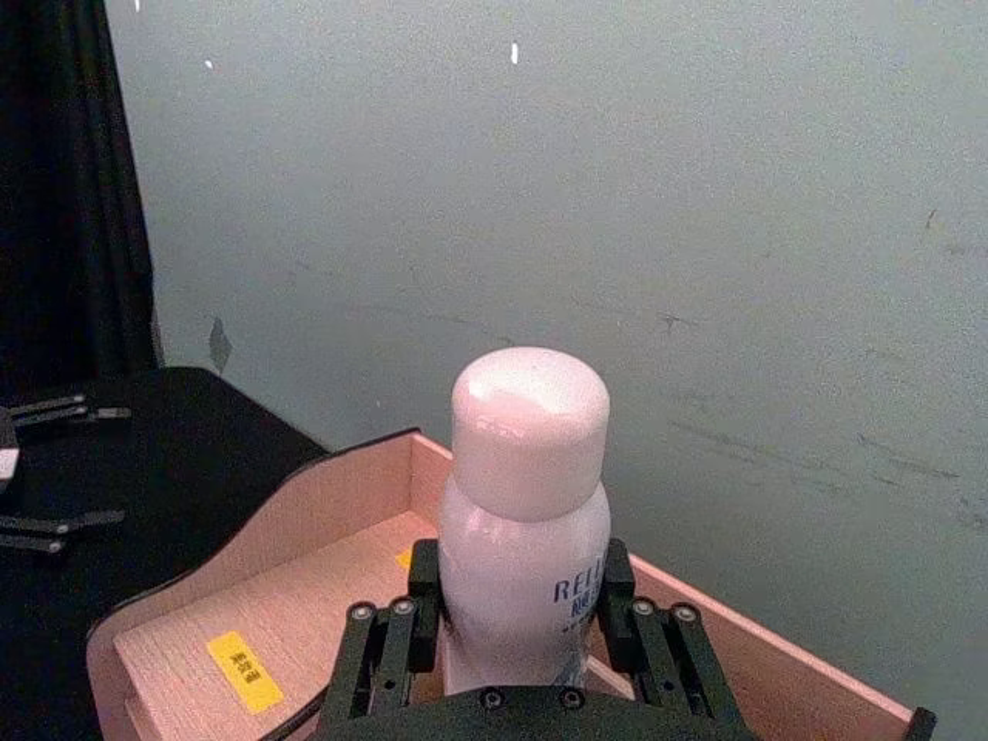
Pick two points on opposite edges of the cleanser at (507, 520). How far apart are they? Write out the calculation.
Physical size ≈ 3.8 cm
Edges: (440, 520), (610, 522)
Size in pixels = sqrt((610 - 440)^2 + (522 - 520)^2) = 170 px
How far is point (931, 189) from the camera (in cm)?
24.6
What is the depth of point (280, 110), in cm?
56.6
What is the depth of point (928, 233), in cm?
25.0
